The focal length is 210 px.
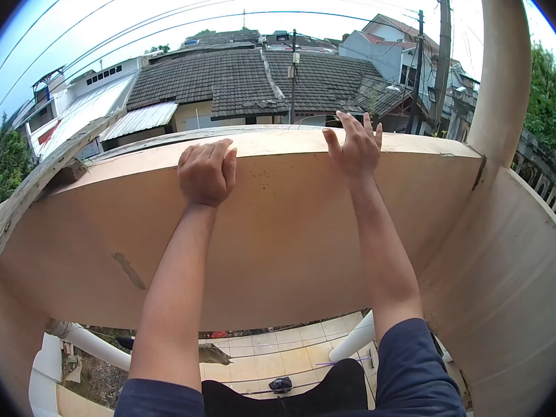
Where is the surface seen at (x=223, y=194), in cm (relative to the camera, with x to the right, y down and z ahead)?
(-9.6, -2.5, 36.5)

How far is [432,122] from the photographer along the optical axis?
293.6cm

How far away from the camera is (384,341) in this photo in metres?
0.255

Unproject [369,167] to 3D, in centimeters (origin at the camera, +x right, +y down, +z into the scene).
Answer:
(17.8, -7.9, 38.2)

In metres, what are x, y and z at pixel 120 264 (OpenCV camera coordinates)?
(-0.472, 0.168, 0.495)

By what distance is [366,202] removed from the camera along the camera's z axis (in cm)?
36.6

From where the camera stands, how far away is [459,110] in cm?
189.6

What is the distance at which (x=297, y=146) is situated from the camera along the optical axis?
0.407m

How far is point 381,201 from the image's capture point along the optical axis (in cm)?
36.7

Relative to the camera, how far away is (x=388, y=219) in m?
0.355

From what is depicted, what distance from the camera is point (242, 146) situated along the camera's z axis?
409mm

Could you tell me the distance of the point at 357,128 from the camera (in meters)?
0.388
